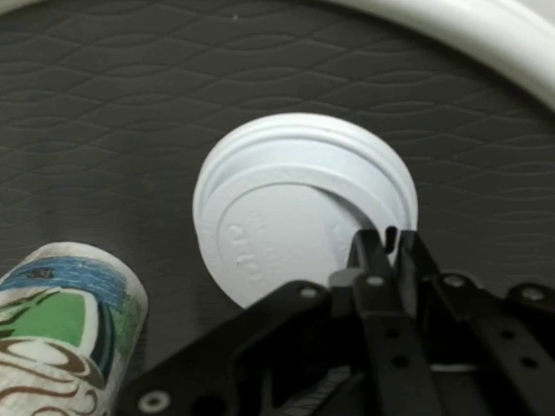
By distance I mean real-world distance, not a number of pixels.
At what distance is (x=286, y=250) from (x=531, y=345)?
0.302 ft

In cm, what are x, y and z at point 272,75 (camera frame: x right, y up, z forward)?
(-0.2, 4.6, 16.3)

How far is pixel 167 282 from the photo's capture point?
0.226 m

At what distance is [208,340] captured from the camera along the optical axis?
102mm

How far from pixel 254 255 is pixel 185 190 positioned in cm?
4.5

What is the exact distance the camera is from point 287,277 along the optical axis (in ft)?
0.573

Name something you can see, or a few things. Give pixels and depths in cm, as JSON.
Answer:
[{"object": "white lid", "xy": [277, 231], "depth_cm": 16.6}]

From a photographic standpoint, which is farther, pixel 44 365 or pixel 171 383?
pixel 44 365

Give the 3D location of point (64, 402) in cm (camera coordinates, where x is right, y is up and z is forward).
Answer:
(-7.3, -6.7, 16.4)

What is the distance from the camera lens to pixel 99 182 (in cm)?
20.1

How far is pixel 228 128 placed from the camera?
177 millimetres

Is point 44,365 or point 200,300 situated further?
point 200,300

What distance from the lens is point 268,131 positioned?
158 millimetres

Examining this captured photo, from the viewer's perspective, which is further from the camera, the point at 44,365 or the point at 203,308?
the point at 203,308

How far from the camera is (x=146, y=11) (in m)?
0.159

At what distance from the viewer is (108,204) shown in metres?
0.207

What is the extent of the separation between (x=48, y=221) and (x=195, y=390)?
16.0cm

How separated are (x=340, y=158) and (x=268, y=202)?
2.9 centimetres
